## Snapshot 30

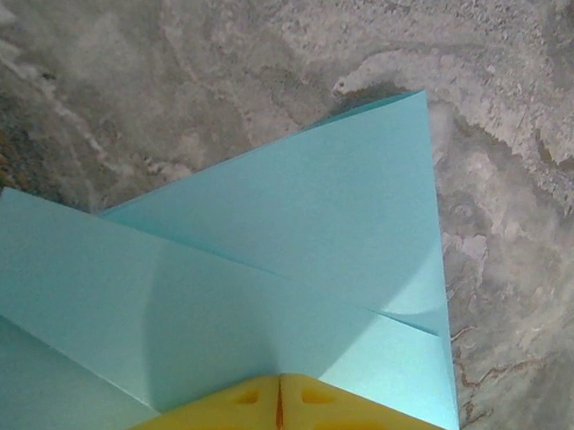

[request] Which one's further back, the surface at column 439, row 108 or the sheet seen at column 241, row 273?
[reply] the surface at column 439, row 108
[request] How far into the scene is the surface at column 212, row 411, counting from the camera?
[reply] about 7.2 centimeters
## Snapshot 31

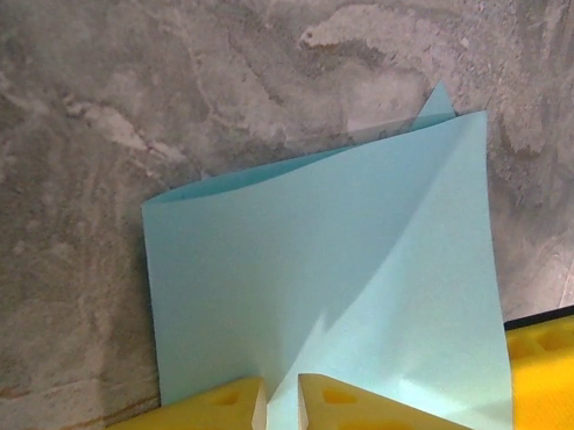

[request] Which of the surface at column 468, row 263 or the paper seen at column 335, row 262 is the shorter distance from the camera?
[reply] the paper seen at column 335, row 262
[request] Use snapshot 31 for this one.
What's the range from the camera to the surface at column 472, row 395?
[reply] about 13.0 centimeters
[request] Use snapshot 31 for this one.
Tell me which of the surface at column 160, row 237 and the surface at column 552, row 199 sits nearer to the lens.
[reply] the surface at column 160, row 237
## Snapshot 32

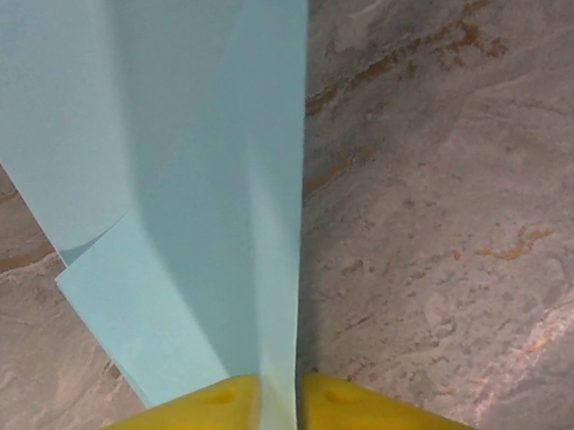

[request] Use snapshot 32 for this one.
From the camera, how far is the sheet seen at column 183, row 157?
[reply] about 10.8 centimeters
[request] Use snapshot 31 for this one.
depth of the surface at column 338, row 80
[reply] about 8.3 centimeters
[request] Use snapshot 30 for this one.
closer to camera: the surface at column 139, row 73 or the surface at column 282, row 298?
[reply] the surface at column 139, row 73
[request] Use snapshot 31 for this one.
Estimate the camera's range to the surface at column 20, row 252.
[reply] about 5.3 centimeters
